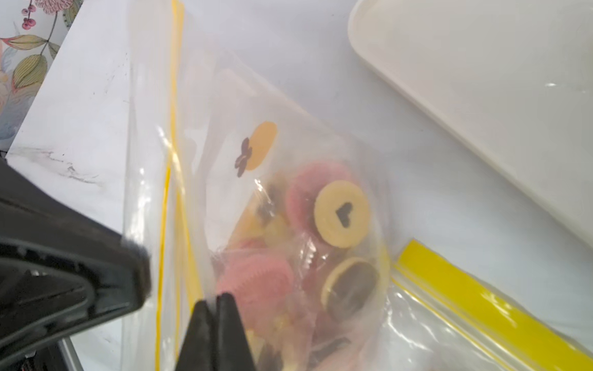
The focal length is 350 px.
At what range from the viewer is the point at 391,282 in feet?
0.749

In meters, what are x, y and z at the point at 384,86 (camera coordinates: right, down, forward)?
(0.055, -0.062, 0.244)

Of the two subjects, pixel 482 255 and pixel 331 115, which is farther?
pixel 331 115

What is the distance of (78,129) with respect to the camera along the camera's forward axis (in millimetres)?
379

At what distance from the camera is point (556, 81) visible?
0.208 meters

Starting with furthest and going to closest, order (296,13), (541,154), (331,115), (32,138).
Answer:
(32,138) > (296,13) > (331,115) > (541,154)

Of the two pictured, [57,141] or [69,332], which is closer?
[69,332]

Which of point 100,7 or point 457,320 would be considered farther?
point 100,7

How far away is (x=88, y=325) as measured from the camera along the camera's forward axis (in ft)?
0.299

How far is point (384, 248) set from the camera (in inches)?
8.98

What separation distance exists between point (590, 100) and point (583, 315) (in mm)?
92

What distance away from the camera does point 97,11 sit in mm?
401

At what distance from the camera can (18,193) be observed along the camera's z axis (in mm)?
84

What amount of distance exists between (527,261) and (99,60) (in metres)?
0.433

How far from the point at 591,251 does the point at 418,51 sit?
122mm

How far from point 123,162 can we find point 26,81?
31.5 centimetres

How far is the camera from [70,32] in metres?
0.422

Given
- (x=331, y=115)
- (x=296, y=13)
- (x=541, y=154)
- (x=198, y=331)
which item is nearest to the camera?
(x=198, y=331)

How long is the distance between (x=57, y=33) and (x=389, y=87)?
1.707ft

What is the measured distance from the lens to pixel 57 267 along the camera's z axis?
0.266 ft

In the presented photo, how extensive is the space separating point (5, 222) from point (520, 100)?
0.780ft

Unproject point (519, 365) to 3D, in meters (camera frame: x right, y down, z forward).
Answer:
(0.097, 0.075, 0.206)

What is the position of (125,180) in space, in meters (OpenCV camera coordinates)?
(-0.175, -0.003, 0.327)
